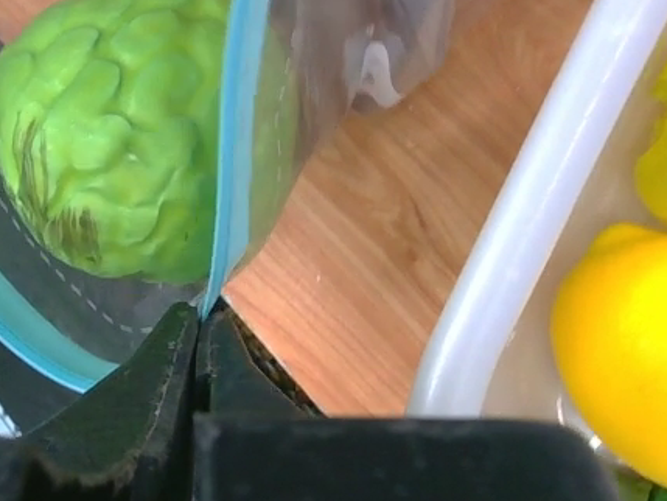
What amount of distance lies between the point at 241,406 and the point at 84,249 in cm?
7.4

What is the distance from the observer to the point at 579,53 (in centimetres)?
14.4

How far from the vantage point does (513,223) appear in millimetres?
143

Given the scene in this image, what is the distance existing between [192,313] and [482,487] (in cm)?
10.6

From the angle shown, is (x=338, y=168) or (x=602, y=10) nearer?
(x=602, y=10)

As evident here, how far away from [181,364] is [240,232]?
0.04 metres

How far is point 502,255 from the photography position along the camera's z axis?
0.469 ft

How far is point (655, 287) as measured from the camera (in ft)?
0.70

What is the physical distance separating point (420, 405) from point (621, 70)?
0.257 feet

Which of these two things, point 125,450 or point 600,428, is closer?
point 125,450

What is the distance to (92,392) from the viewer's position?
0.09 meters

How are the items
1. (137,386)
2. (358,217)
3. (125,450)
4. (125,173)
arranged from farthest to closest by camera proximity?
(358,217), (125,173), (137,386), (125,450)

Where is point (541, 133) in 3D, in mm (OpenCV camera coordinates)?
(42, -24, 144)

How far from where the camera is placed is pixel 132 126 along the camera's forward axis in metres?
0.14

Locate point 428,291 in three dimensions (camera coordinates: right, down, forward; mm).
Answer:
(38, 17, 286)

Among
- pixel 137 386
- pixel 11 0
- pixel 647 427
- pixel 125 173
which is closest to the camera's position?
pixel 137 386

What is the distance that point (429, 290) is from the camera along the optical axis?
0.29 metres

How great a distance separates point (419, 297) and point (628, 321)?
90 millimetres

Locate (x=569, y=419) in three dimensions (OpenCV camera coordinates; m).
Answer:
(0.088, 0.064, 0.271)

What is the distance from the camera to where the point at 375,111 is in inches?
11.50

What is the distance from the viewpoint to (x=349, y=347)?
29.1cm

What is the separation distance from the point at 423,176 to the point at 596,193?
0.07 metres

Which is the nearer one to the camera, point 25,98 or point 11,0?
point 25,98
